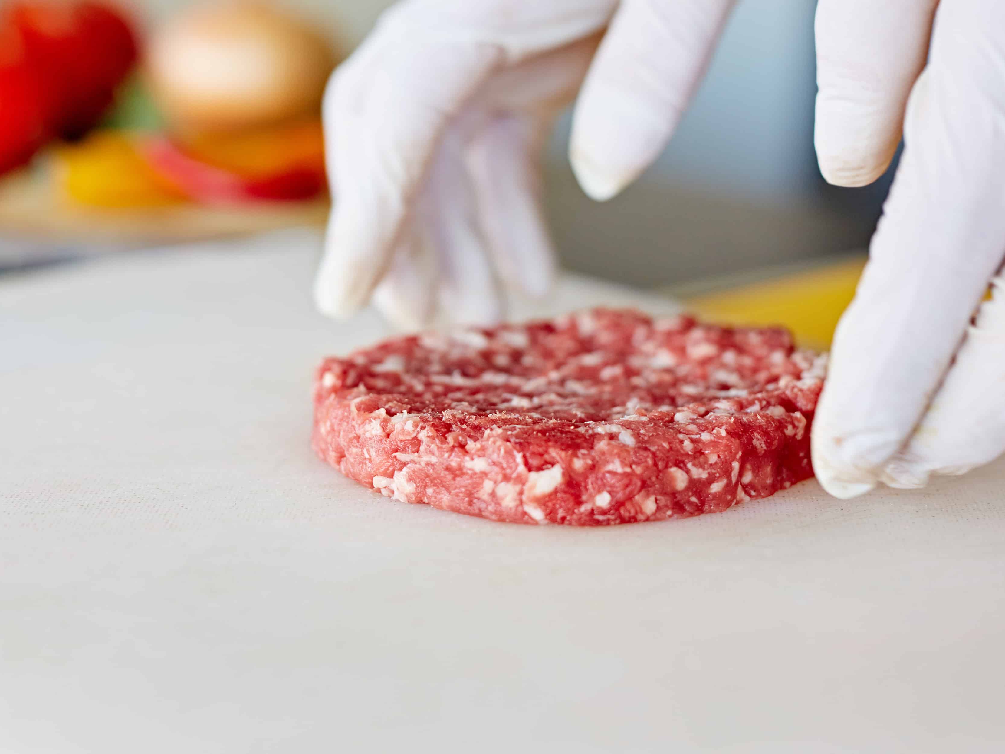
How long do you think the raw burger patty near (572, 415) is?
0.121 m
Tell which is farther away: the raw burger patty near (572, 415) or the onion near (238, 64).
the onion
